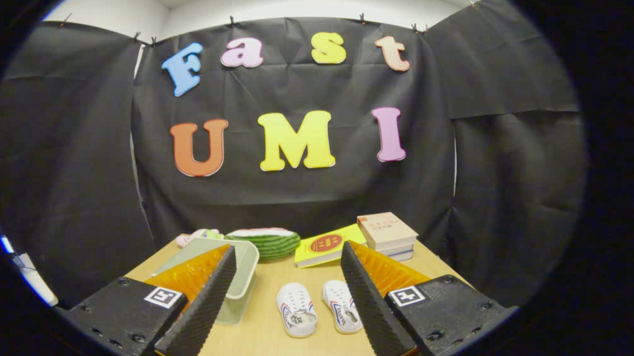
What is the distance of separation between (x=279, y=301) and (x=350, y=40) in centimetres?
138.0

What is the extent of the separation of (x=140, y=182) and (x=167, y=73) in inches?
30.91

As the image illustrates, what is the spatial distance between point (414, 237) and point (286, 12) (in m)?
1.50

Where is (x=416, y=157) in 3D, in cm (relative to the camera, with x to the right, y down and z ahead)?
(53.5, -11.4, 99.2)

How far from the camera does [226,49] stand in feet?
2.73

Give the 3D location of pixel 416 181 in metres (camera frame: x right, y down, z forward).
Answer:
(0.539, 0.030, 1.008)

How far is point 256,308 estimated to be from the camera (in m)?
0.45

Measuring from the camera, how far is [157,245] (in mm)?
928

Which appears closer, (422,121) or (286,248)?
(286,248)

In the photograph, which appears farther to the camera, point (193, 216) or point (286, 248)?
point (193, 216)

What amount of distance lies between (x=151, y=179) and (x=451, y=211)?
5.804ft

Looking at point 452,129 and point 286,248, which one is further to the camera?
point 452,129

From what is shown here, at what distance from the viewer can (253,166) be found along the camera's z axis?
3.091ft

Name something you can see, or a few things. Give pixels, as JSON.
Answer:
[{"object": "clear storage box", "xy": [239, 280]}, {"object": "wooden bench", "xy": [270, 345]}]

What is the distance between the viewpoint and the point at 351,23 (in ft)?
2.85

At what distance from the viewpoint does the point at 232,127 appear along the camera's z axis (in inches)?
35.71

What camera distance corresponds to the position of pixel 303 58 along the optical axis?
2.904 feet

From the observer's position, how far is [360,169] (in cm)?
98.4
